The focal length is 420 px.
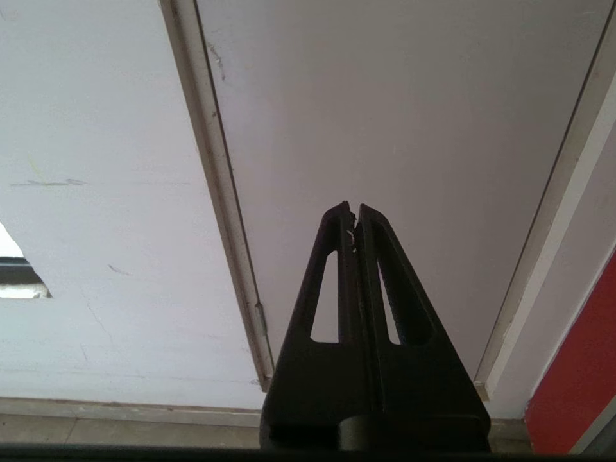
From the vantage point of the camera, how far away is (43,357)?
1.059 meters

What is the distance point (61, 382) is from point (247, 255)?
0.740 m

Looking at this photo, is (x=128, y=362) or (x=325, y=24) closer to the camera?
(x=325, y=24)

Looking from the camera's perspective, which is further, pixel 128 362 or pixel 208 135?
pixel 128 362

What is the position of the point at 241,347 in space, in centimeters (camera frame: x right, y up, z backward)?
(-15.1, -26.6, -95.2)

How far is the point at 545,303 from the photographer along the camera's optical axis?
0.772m

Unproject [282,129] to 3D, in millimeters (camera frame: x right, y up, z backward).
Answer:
(-38, 154, -632)

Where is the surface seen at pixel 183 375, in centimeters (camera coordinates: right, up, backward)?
(-31.4, -36.6, -105.4)

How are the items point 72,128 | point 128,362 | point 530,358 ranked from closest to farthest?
point 72,128 < point 530,358 < point 128,362

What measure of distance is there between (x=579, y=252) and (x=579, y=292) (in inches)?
4.09

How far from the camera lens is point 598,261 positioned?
691 millimetres

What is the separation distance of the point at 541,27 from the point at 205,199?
53.1cm

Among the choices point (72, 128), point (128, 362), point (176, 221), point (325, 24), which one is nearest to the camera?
point (325, 24)

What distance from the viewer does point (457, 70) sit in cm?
55.5

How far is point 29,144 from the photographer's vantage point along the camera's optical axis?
2.131 ft

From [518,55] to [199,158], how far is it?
1.530 ft

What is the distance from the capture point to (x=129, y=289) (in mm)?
850

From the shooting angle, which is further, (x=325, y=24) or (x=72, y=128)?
(x=72, y=128)

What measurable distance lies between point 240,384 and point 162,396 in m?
0.241

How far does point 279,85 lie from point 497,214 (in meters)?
0.414

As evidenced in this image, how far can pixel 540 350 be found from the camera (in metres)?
0.860

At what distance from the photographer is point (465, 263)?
76.9 cm

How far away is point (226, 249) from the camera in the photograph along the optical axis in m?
0.772
